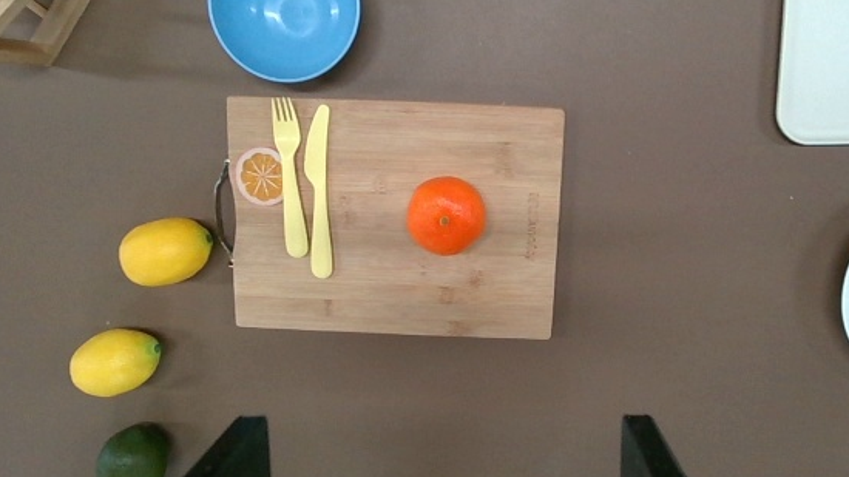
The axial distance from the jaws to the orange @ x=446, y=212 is 38.1 cm.
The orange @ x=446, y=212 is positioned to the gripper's left.
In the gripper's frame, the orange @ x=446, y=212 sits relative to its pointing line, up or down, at 2.0 cm up.
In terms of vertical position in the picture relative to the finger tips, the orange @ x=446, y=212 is further up.
